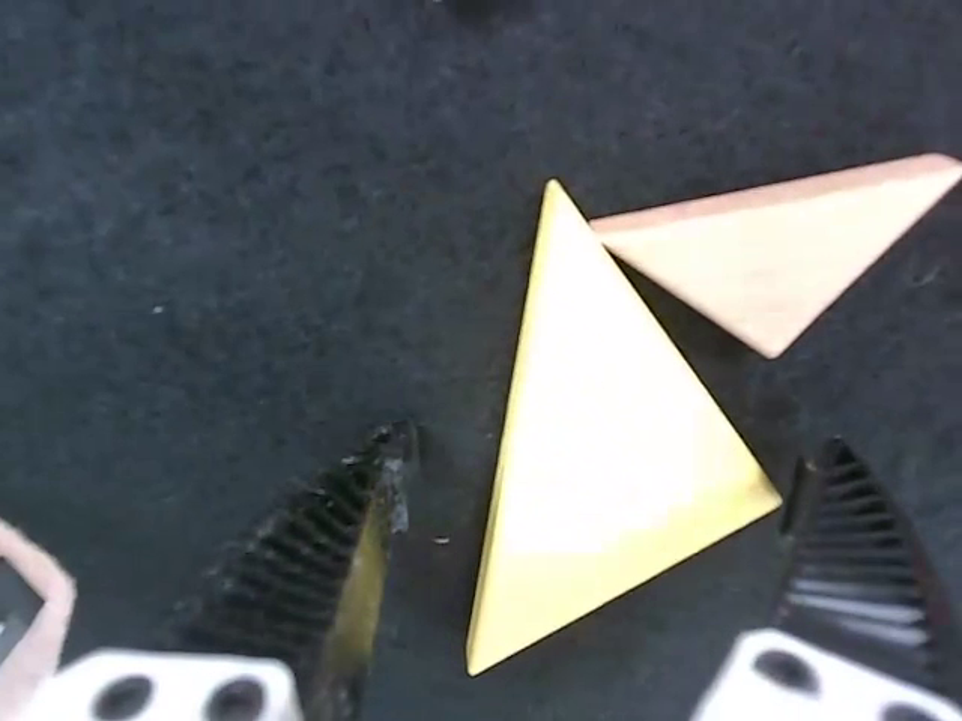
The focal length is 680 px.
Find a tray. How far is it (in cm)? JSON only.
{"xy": [24, 594], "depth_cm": 12.3}
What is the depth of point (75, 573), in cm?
12.2
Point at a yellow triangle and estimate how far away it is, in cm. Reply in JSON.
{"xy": [600, 451], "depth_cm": 11.3}
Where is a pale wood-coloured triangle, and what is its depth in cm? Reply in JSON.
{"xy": [765, 254], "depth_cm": 9.7}
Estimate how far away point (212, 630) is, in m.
0.081
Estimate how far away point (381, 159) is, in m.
0.094
